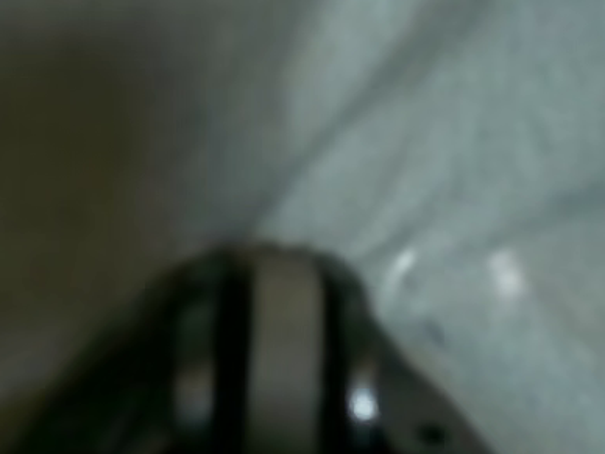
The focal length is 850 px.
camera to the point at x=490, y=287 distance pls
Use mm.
139
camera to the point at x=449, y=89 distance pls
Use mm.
129
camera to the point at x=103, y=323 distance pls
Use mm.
108
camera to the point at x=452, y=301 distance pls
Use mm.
135
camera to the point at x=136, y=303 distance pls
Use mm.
110
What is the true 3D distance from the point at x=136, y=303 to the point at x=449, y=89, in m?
0.056
